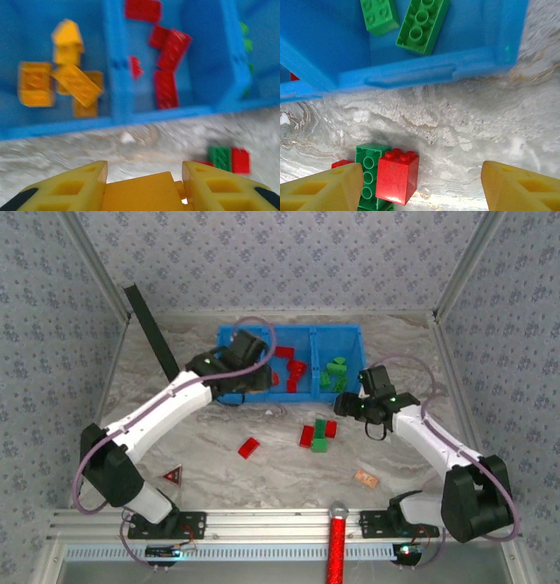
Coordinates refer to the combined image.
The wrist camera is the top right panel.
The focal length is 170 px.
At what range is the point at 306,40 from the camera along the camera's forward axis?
0.125 meters

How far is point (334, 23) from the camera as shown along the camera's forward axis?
15.3cm

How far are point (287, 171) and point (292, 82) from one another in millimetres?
156

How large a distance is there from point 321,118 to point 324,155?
0.162 ft

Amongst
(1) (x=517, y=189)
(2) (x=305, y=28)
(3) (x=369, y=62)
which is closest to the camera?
(1) (x=517, y=189)

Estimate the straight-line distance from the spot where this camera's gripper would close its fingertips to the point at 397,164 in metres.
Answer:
0.071

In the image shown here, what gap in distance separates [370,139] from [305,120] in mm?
107

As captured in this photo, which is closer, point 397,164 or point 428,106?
point 397,164

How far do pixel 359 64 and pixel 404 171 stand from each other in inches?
4.62

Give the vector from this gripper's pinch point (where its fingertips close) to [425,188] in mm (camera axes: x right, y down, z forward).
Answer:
(4, 53, 88)

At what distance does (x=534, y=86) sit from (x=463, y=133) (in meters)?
0.077

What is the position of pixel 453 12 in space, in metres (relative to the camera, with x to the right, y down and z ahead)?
(0.033, -0.094, 0.171)

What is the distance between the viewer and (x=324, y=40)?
0.462 ft

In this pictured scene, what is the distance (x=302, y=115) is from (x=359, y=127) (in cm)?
9.7

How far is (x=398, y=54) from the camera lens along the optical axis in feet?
0.619

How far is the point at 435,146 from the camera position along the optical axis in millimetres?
179

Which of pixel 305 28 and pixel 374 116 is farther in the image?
pixel 374 116

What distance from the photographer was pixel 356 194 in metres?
0.085

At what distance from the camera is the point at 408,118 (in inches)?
7.42

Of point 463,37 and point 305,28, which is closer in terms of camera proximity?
point 305,28

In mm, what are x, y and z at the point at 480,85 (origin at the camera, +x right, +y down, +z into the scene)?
(58, -20, 166)

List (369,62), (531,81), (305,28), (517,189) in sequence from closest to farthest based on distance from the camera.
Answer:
(517,189) → (305,28) → (531,81) → (369,62)

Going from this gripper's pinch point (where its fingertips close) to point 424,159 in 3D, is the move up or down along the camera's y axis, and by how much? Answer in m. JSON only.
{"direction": "down", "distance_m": 0.022}

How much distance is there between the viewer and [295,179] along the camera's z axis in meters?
0.239

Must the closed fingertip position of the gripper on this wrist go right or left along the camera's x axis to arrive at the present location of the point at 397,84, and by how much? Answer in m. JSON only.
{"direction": "left", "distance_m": 0.022}

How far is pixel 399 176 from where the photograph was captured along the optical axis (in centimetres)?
15.7

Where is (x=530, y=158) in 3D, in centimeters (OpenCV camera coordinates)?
(9.9, 4.7, 15.2)
